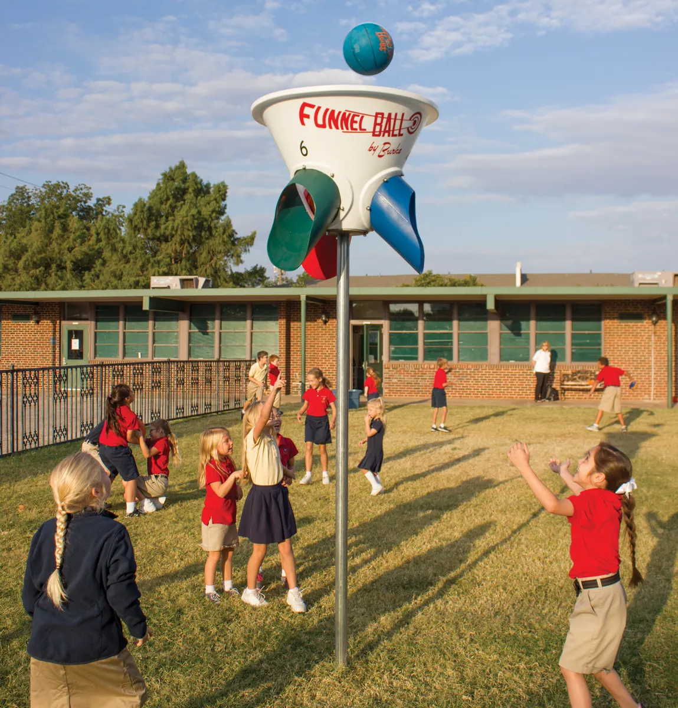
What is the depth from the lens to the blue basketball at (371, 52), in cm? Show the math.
Edge pixels: (368, 23), (368, 75)
Real span parallel to the image plane ≈ 28.6 cm
Span in pixels = 75 - 23 = 52 px
Focal length ≈ 700 px
Depth = focal length * real span / span in pixels = 700 * 28.6 / 52 = 385.0 cm
